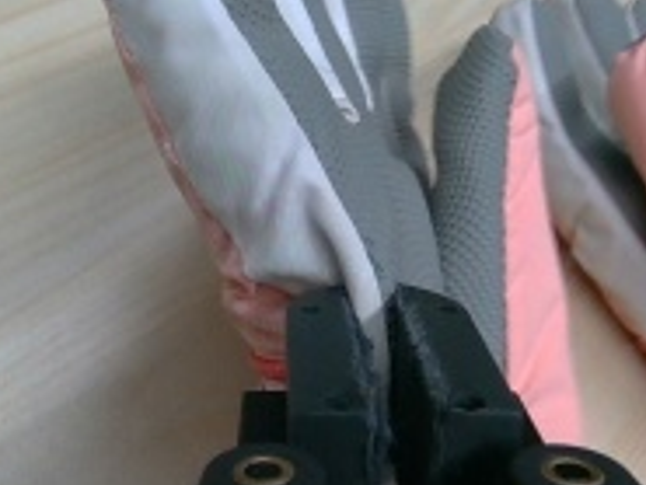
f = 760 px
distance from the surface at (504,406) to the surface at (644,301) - 6in
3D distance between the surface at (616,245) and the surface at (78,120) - 6in
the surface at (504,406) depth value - 3in
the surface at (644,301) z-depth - 8in
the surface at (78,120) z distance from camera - 8in
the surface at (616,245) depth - 8in
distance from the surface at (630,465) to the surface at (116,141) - 6in
